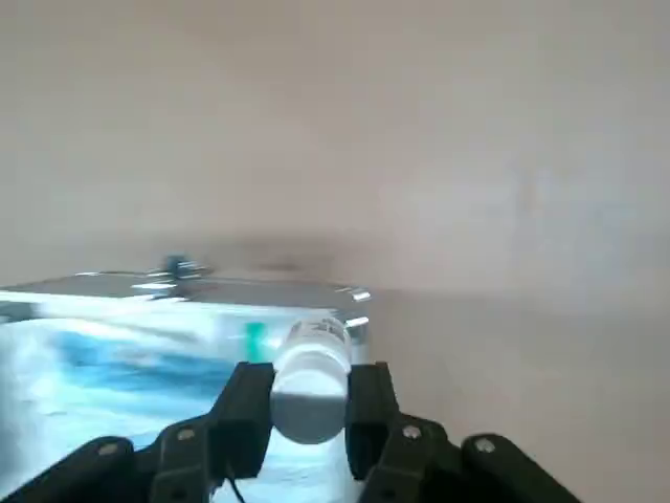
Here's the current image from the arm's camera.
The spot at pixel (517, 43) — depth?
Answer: Around 12.9 in.
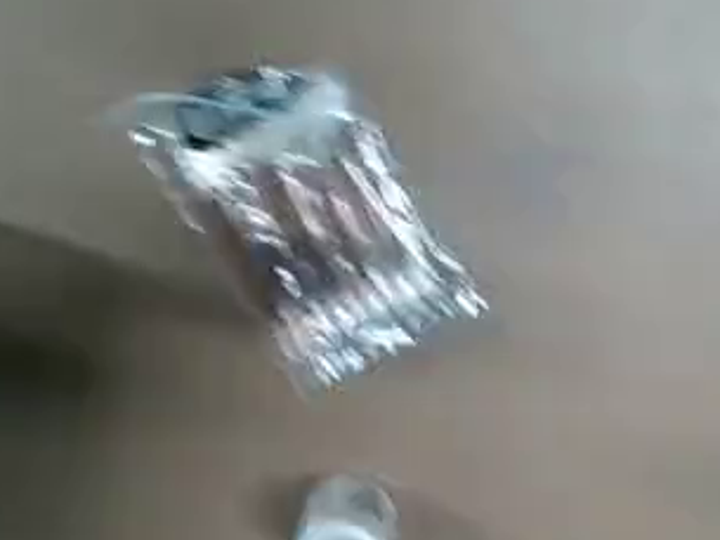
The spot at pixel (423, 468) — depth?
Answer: Around 13.5 in.
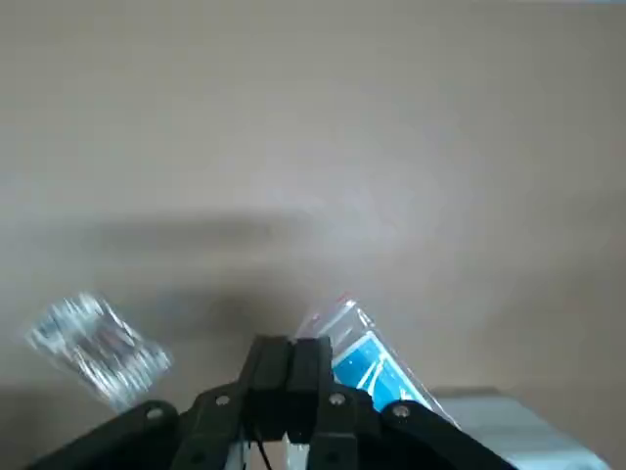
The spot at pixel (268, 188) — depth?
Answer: Around 14.1 in.
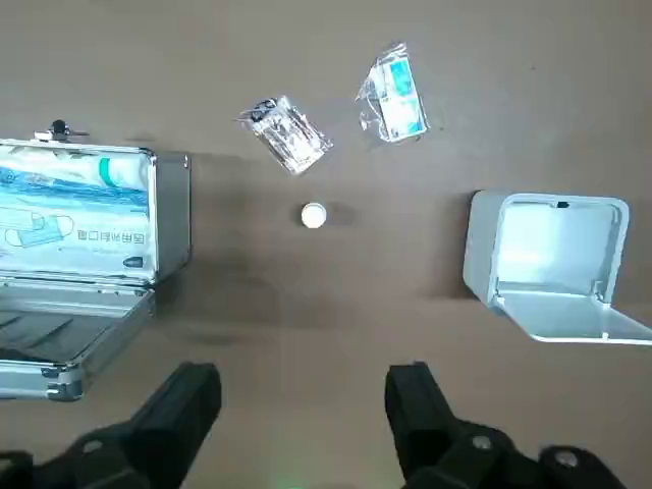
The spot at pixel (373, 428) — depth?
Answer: Around 25.2 in.
